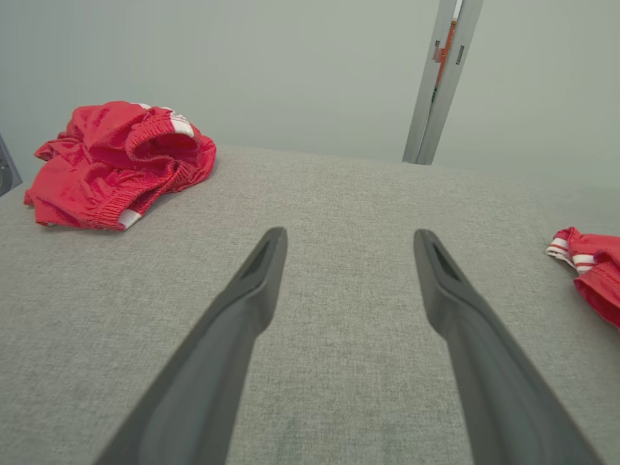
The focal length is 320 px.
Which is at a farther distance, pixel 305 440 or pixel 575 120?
pixel 575 120

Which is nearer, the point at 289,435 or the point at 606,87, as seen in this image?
the point at 289,435

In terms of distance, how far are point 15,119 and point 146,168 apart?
725mm

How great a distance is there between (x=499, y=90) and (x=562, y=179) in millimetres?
303

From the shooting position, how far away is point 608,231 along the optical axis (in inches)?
12.05

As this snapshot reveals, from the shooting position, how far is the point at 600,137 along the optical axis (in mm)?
649

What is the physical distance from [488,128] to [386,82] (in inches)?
10.23

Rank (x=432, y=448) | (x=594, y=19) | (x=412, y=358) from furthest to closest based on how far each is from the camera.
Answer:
(x=594, y=19), (x=412, y=358), (x=432, y=448)

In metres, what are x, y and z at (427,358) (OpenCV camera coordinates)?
(0.073, 0.077, 0.190)

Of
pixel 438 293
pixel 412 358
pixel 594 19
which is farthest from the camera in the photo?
pixel 594 19

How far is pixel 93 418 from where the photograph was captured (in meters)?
0.16

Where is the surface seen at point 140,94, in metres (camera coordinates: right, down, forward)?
(-0.364, -0.299, 0.695)

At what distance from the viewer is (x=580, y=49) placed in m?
0.55

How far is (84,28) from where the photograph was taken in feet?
2.04

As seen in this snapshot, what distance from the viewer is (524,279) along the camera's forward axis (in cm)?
24.1

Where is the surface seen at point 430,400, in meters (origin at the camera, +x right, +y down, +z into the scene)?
(0.068, 0.094, 0.172)

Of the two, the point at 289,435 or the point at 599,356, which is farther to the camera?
the point at 599,356

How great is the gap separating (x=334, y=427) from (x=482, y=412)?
0.12 metres

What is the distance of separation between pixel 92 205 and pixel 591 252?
15.88 inches

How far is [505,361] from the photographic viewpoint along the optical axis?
0.197 ft

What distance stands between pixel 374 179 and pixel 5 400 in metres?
0.35

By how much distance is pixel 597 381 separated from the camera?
0.587 ft

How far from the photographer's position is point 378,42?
1.933ft
